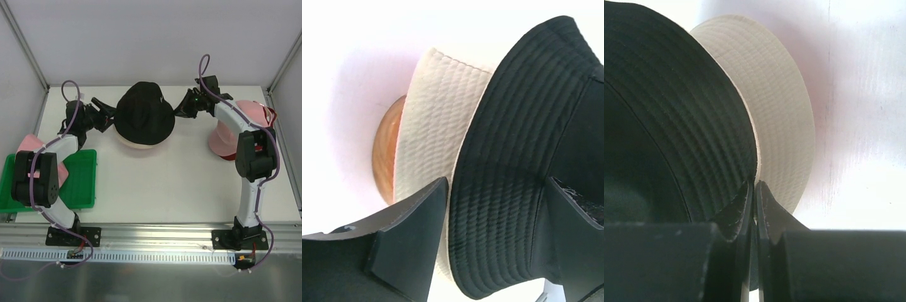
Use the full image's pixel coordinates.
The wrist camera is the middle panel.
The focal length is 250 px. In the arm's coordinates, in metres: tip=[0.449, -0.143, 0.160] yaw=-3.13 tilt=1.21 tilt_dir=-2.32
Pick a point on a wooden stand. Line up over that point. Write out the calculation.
Wooden stand: pixel (387, 147)
Going straight down, the gripper lands at: (487, 185)
Gap right in the picture ≈ 0.037 m (as if seen from straight overhead; perspective puts the point's pixel left of the landing spot)
Gap up in the picture ≈ 0.014 m
Picture right, in the arm's axes = (cos(yaw), sin(yaw)) = (cos(-3.13), sin(-3.13)) = (-1.000, -0.012)
Picture up, in the arm's axes = (-sin(yaw), cos(yaw)) = (0.012, -1.000)
Move = gap right × picture right + gap up × picture up = 0.037 × (-1.000, -0.012) + 0.014 × (0.012, -1.000) = (-0.037, -0.014) m
Target = tip + move = (0.449, -0.143) + (-0.037, -0.014) = (0.412, -0.157) m
Length of the move = √((-0.037)² + (-0.014)²) = 0.040 m
Lined up already (within 0.02 m)? 0.040 ≥ 0.02, so no
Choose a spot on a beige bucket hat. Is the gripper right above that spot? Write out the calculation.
Beige bucket hat: pixel (432, 126)
Going straight down, the gripper lands at: (487, 185)
Gap right in the picture ≈ -0.009 m
Gap up in the picture ≈ 0.035 m
Picture right, in the arm's axes = (cos(yaw), sin(yaw)) = (cos(-3.13), sin(-3.13)) = (-1.000, -0.012)
Picture up, in the arm's axes = (-sin(yaw), cos(yaw)) = (0.012, -1.000)
Move = gap right × picture right + gap up × picture up = -0.009 × (-1.000, -0.012) + 0.035 × (0.012, -1.000) = (0.009, -0.035) m
Target = tip + move = (0.449, -0.143) + (0.009, -0.035) = (0.458, -0.178) m
Length of the move = √(0.009² + (-0.035)²) = 0.036 m
Lined up (within 0.02 m)? 0.036 ≥ 0.02, so no
